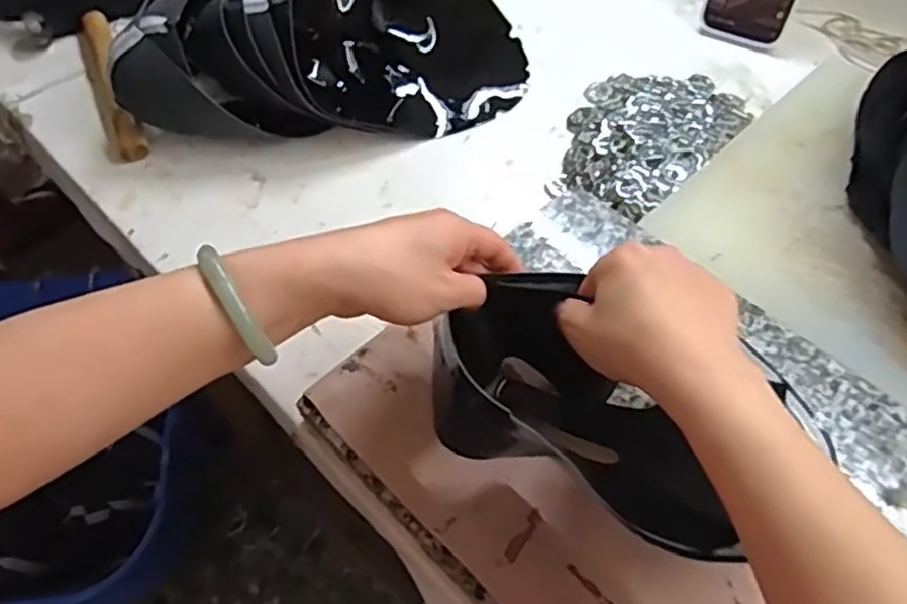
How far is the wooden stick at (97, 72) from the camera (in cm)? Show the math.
Endpoints: (86, 13), (134, 162)
Actual span ≈ 15.1 cm
Apparent span = √((134 - 86)² + (162 - 13)²) = 157 px
Focal length ≈ 720 px
Depth = focal length × actual span / apparent span = 720 × 15.1 / 157 = 69.2 cm
